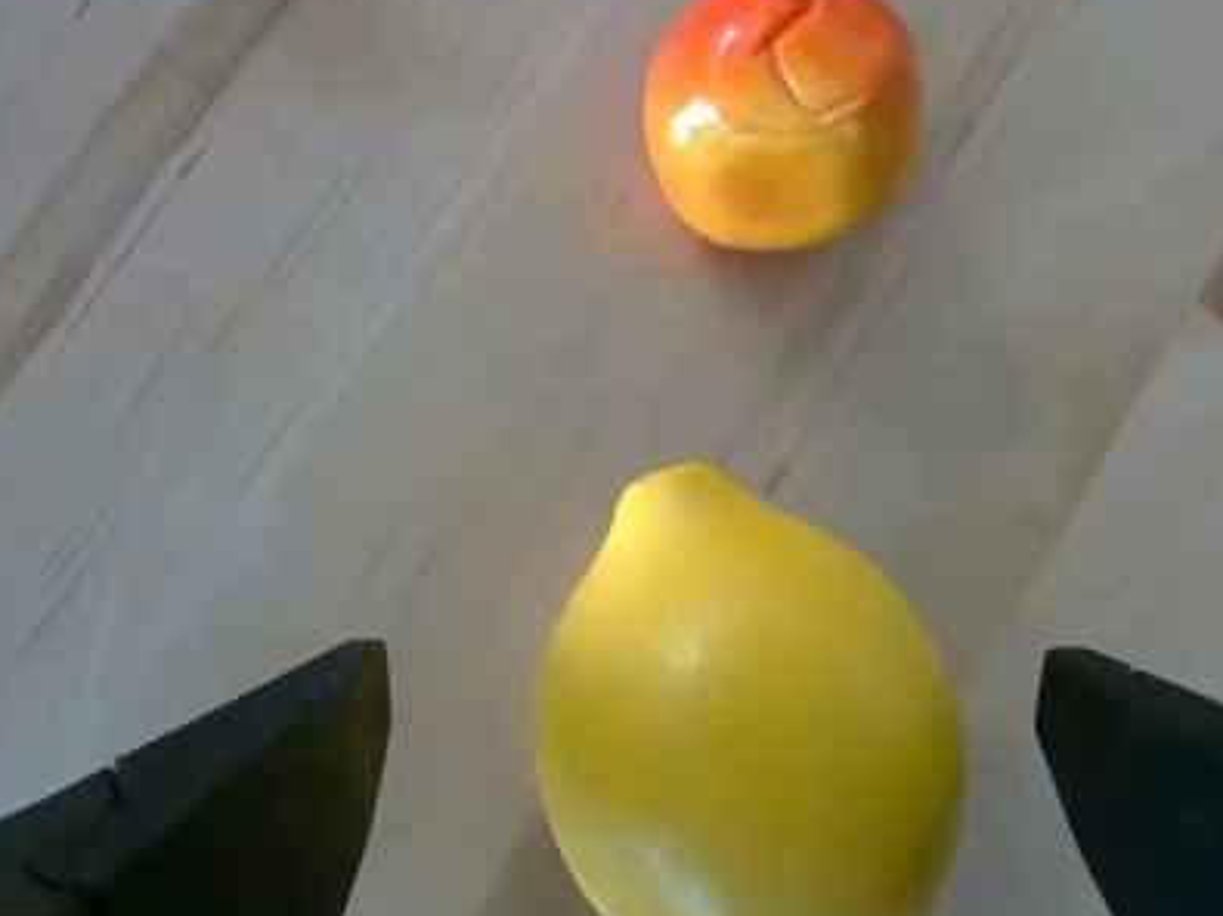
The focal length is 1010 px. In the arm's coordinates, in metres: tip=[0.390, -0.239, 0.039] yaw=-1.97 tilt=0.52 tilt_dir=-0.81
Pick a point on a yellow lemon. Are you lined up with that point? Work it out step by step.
Yellow lemon: at (750, 762)
Going straight down, the gripper lands at: (709, 697)
Error right in the image ≈ -0.002 m
Error up in the image ≈ -0.004 m
Image right, in the arm's axes = (cos(yaw), sin(yaw)) = (cos(-1.97), sin(-1.97)) = (-0.389, -0.921)
Image up, in the arm's axes = (-sin(yaw), cos(yaw)) = (0.921, -0.389)
Move = error right × image right + error up × image up = -0.002 × (-0.389, -0.921) + (-0.004) × (0.921, -0.389) = (-0.003, 0.003) m
Target = tip + move = (0.390, -0.239) + (-0.003, 0.003) = (0.387, -0.236) m
Length of the move = √((-0.003)² + 0.003²) = 0.004 m
Lined up (within 0.02 m)? 0.004 < 0.02, so yes
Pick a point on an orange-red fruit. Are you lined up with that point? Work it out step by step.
Orange-red fruit: at (781, 106)
Going straight down, the gripper lands at: (709, 697)
Error right in the image ≈ 0.006 m
Error up in the image ≈ 0.063 m
Image right, in the arm's axes = (cos(yaw), sin(yaw)) = (cos(-1.97), sin(-1.97)) = (-0.389, -0.921)
Image up, in the arm's axes = (-sin(yaw), cos(yaw)) = (0.921, -0.389)
Move = error right × image right + error up × image up = 0.006 × (-0.389, -0.921) + 0.063 × (0.921, -0.389) = (0.056, -0.030) m
Target = tip + move = (0.390, -0.239) + (0.056, -0.030) = (0.446, -0.269) m
Length of the move = √(0.056² + (-0.030)²) = 0.064 m
Lined up (within 0.02 m)? 0.064 ≥ 0.02, so no
